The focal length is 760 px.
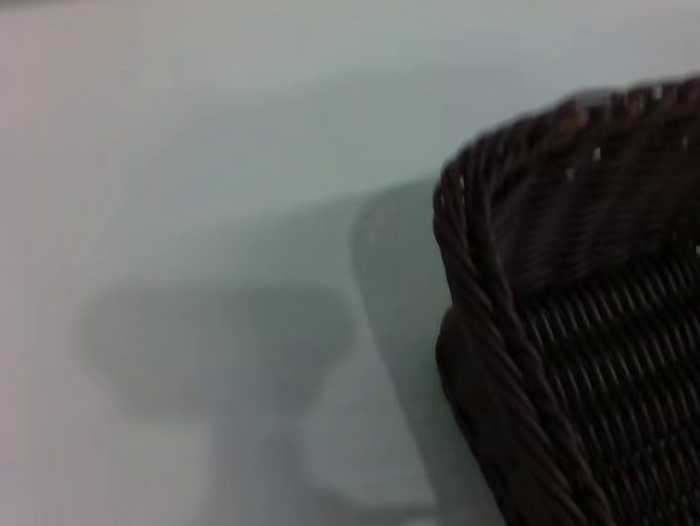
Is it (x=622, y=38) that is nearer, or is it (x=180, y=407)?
(x=180, y=407)

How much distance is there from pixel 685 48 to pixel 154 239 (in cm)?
35.0

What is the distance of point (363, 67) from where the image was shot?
45.3cm

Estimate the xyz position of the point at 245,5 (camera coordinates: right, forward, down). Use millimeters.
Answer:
(-62, 459, -153)

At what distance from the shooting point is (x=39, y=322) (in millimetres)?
356

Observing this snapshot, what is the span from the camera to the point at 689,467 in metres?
0.349

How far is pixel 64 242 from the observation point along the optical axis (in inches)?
14.77

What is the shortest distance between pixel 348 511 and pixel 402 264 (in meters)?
0.128

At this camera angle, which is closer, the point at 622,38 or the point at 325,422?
the point at 325,422

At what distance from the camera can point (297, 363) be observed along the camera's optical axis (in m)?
0.366

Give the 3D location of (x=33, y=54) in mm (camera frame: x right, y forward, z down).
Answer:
(-173, 423, -114)

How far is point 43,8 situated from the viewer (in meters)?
0.437

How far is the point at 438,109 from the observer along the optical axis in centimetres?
44.6

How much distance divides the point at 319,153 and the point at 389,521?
19.8 centimetres

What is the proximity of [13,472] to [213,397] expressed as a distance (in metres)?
0.088

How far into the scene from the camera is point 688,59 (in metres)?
0.485
